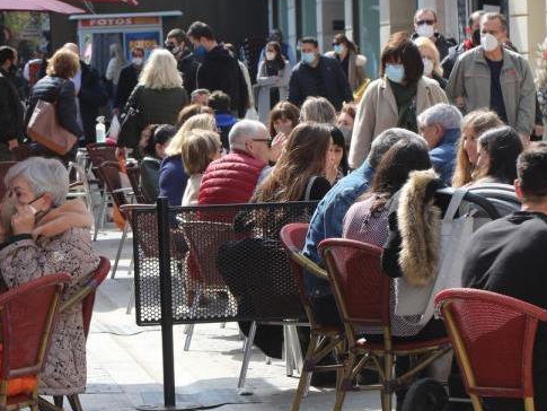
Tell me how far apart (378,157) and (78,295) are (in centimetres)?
215

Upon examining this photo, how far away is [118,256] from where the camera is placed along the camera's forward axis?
48.5ft

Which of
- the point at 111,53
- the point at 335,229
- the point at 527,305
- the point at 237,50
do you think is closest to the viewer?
the point at 527,305

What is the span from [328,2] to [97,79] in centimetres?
2438

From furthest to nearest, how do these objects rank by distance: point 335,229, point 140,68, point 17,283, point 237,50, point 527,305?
point 237,50
point 140,68
point 335,229
point 17,283
point 527,305

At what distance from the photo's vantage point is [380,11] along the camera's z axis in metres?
38.5

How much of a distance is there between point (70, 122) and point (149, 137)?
139 centimetres

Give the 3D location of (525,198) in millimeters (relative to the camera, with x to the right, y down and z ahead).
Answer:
(879, -25, 6818)

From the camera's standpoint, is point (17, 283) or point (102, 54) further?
point (102, 54)

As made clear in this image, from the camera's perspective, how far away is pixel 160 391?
10.3 metres

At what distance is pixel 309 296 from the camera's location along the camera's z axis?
9372 millimetres

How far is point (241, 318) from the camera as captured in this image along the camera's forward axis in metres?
9.90

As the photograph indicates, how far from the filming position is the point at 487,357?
6581mm

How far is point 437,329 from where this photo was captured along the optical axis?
8638 mm

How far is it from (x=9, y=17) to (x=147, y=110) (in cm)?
5252

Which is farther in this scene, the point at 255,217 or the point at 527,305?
the point at 255,217

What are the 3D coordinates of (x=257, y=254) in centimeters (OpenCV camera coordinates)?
(-8, 25, 982)

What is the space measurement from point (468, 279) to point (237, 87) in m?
12.9

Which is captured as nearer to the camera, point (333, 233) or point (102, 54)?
point (333, 233)

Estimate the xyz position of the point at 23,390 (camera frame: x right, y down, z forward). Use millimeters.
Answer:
(-957, 706, 7293)

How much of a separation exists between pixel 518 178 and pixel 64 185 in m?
1.96

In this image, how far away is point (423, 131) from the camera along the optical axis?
10.7m

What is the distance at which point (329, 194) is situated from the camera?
30.7 ft
